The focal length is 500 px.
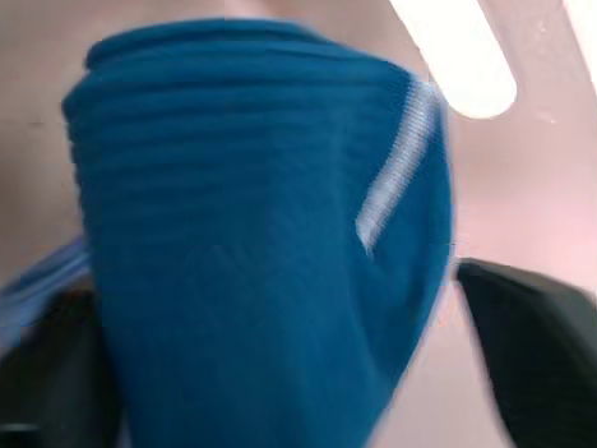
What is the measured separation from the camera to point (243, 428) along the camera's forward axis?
7.5 centimetres

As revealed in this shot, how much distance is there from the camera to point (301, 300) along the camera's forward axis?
0.079m

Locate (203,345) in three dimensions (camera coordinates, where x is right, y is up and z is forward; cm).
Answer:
(-1.4, -1.8, 7.1)

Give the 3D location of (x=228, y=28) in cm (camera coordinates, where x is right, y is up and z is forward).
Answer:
(-1.0, 2.9, 7.3)

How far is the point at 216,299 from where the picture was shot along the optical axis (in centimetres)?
7.1

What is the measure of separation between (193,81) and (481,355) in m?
0.073

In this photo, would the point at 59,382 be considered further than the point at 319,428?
No

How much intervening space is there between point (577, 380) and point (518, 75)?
13.6 cm

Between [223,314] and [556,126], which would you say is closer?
[223,314]

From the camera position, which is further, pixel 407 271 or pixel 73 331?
pixel 407 271

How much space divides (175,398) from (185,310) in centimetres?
1.4

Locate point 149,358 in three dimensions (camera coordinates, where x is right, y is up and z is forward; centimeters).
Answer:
(-2.2, -2.0, 7.1)

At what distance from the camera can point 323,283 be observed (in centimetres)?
8.5

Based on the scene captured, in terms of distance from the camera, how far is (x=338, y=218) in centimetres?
9.0

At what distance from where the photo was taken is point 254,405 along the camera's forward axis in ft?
0.245

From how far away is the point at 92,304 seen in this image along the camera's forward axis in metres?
0.072

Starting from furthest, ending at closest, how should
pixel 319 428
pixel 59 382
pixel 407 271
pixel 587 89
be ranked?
pixel 587 89, pixel 407 271, pixel 319 428, pixel 59 382

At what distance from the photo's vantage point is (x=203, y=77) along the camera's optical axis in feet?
0.223

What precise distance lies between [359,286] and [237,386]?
4.2 centimetres

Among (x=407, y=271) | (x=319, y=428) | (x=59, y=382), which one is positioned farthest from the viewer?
(x=407, y=271)

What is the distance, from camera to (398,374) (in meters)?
0.121

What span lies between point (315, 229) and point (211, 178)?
2.1 cm
